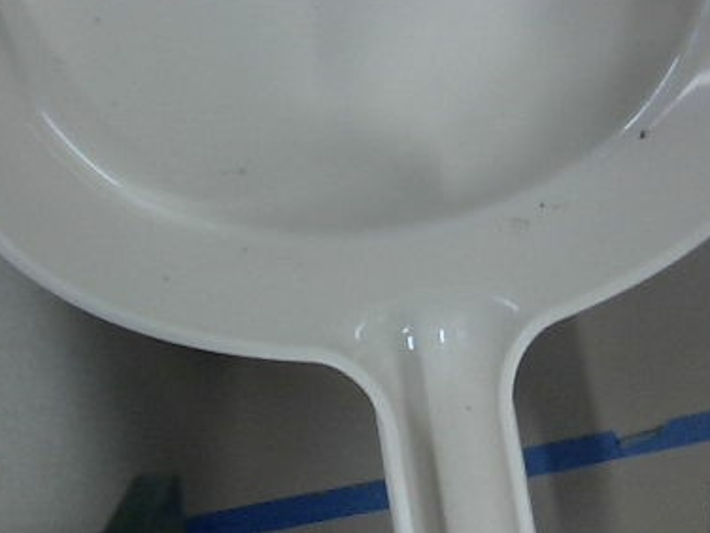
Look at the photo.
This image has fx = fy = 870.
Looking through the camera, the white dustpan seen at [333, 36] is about 237 millimeters away.
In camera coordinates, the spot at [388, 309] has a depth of 218 millimeters.
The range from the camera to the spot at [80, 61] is 227 millimeters.
